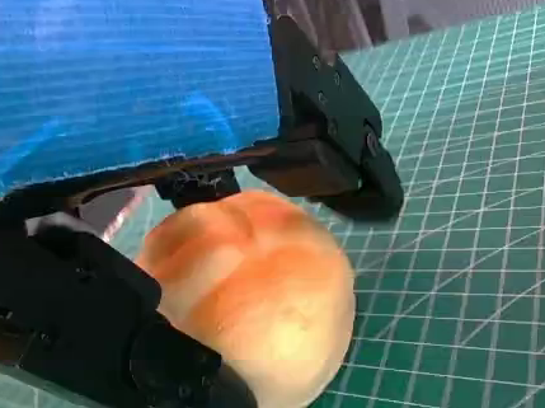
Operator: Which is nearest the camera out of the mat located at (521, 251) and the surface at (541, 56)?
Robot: That's the mat located at (521, 251).
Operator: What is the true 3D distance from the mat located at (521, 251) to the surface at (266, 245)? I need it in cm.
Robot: Straight line: 8.0 centimetres.
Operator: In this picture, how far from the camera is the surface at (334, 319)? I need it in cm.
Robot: Roughly 13.1 centimetres.
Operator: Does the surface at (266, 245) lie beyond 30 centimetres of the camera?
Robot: no
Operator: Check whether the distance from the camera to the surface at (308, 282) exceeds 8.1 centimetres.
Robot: yes
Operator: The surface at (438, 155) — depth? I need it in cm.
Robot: Close to 21.1 centimetres.
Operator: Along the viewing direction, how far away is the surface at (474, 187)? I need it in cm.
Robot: 18.6 centimetres, roughly.
